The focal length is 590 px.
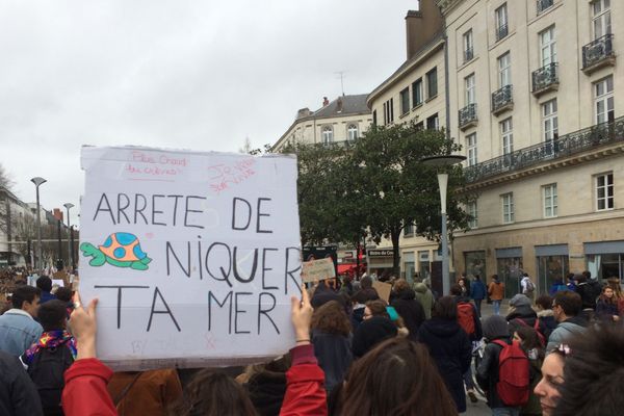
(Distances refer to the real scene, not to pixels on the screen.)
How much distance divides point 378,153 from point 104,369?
90.8 feet

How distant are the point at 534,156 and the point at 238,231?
29.4 metres

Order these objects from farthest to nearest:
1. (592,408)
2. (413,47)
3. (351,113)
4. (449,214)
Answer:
(351,113)
(413,47)
(449,214)
(592,408)

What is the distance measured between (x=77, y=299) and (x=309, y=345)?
0.96 metres

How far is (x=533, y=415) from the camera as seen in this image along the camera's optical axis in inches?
222

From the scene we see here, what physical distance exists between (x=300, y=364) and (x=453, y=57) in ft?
123

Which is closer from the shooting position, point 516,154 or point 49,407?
point 49,407

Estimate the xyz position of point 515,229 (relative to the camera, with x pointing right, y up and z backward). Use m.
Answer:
(10.53, -1.10, -30.77)

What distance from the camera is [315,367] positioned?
2.35m

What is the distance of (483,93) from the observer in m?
34.3

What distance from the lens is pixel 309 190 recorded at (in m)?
34.8

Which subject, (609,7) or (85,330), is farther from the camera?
(609,7)

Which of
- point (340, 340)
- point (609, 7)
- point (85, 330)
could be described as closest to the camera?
point (85, 330)

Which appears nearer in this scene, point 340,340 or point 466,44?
point 340,340

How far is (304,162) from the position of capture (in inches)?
1414

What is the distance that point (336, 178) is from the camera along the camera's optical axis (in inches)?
1248

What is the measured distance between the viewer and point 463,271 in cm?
3603

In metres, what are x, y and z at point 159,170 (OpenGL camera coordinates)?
(-0.68, 0.17, -2.64)

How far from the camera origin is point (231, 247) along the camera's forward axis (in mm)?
2629

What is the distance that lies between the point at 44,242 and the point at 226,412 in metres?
82.9

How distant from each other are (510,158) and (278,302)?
31.0 m

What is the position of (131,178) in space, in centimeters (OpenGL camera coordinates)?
(-79, 13, -260)

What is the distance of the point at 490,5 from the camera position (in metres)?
33.4
